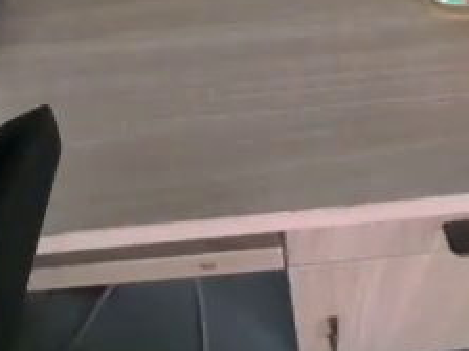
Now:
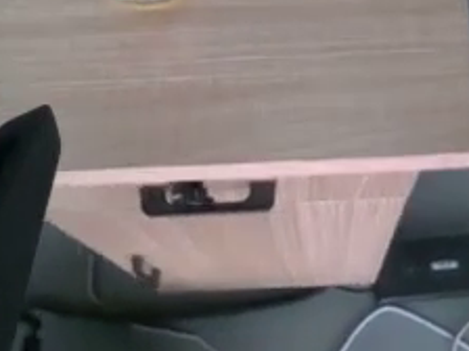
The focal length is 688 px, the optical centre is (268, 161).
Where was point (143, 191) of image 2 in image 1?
[447, 226]
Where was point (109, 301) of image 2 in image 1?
out of view
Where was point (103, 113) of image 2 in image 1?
[455, 132]
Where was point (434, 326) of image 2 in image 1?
out of view
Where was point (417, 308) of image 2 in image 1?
out of view
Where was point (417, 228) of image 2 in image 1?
out of view
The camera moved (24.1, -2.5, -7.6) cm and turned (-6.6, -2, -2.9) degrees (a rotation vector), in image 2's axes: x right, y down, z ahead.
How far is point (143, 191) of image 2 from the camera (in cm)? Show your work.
Same point in image 1: (447, 226)
Lens distortion: small
Corrected for the turn = (447, 226) rotated by (6.6, 2, 2.9) degrees = (470, 156)
Shift in x = 470 - 143 = 327 px
Pixels from centre = 470 - 268 = 202 px
Depth = (focal length * move right - pixels from centre * move ahead) / shift = (688 * 24.1 - 202 * (-7.6)) / 327 = (16580.8 - (-1535.2)) / 327 = 18116 / 327 = 55.4 cm
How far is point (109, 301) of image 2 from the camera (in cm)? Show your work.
Same point in image 1: out of view, so can't triangulate
Depth by eye: about 114.4 cm
